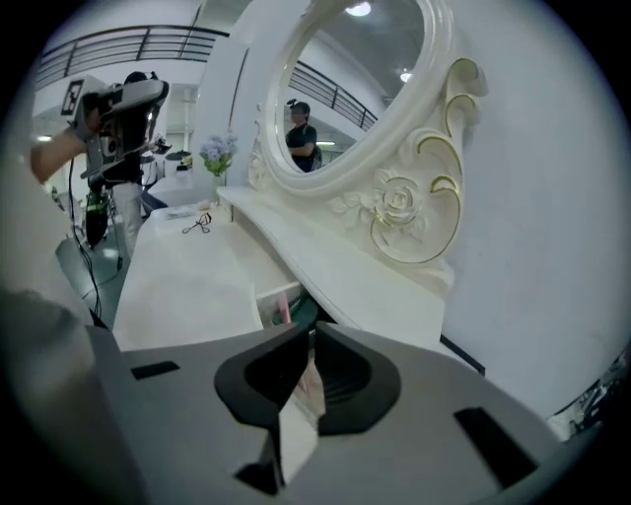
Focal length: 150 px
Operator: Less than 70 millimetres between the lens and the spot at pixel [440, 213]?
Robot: No.
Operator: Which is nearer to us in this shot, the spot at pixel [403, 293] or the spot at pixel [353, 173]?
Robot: Between the spot at pixel [353, 173] and the spot at pixel [403, 293], the nearer to the camera turns out to be the spot at pixel [403, 293].
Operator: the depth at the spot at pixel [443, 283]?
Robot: Relative to the camera, the spot at pixel [443, 283] sits at a depth of 169 millimetres.
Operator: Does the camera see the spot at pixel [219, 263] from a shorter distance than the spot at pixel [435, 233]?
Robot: No.
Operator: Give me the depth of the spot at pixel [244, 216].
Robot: From the lens, the spot at pixel [244, 216] is about 486 millimetres away.
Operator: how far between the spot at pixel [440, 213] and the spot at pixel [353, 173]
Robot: distance from the spot at pixel [440, 213] to the spot at pixel [353, 173] is roughly 143 millimetres
